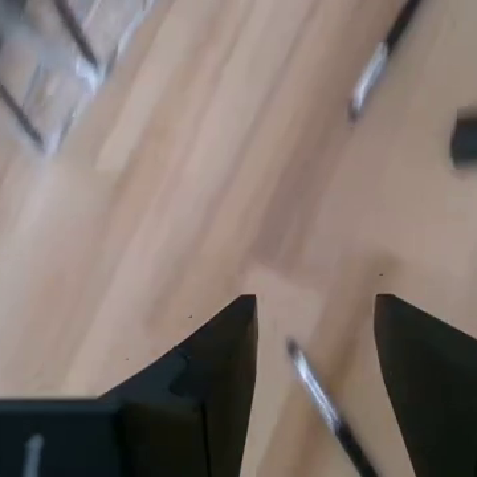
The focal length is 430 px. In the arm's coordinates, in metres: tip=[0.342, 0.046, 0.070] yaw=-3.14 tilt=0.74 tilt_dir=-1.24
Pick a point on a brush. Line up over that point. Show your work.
Brush: at (325, 406)
Where the gripper would land: (359, 349)
Gap right in the picture ≈ -0.016 m
Gap up in the picture ≈ -0.023 m
Picture right, in the arm's axes = (cos(yaw), sin(yaw)) = (cos(-3.14), sin(-3.14)) = (-1.000, -0.002)
Picture up, in the arm's axes = (-sin(yaw), cos(yaw)) = (0.002, -1.000)
Move = gap right · picture right + gap up · picture up = -0.016 · (-1.000, -0.002) + (-0.023) · (0.002, -1.000) = (0.016, 0.023) m
New position = tip + move = (0.342, 0.046) + (0.016, 0.023) = (0.358, 0.069) m
Distance to move = √(0.016² + 0.023²) = 0.028 m
Lined up before the move (within 0.02 m)? 0.028 ≥ 0.02, so no
